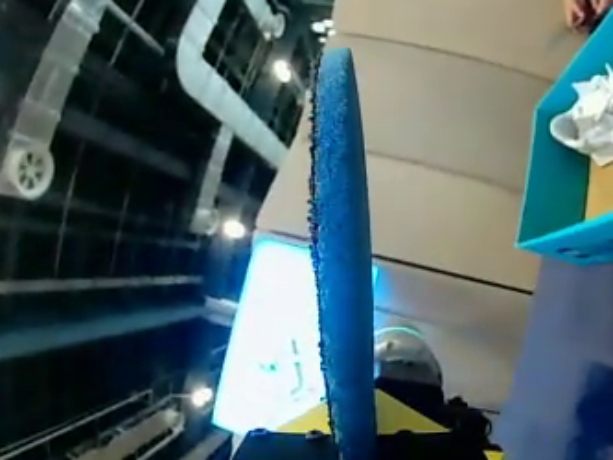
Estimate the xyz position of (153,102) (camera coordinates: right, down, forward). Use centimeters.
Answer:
(-215.6, -176.6, 489.9)

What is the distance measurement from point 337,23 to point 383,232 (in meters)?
1.504

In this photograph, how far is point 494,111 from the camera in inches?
83.13

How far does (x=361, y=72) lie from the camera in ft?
7.653

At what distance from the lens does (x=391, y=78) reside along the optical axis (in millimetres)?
2284

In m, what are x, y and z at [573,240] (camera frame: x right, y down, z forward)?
(0.366, 0.010, 0.444)

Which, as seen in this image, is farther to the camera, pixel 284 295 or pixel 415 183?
pixel 415 183

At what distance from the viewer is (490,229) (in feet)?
6.369

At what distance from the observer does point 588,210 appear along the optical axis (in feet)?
1.970

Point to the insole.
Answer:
(339, 297)

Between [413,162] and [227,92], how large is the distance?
15.295 ft

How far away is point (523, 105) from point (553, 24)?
61.4cm

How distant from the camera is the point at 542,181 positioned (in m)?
0.640

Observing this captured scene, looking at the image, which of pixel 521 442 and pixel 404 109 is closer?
pixel 521 442

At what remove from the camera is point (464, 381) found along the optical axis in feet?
6.227

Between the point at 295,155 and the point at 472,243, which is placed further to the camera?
the point at 295,155

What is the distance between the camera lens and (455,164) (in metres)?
2.137

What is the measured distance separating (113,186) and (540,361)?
16.878 ft
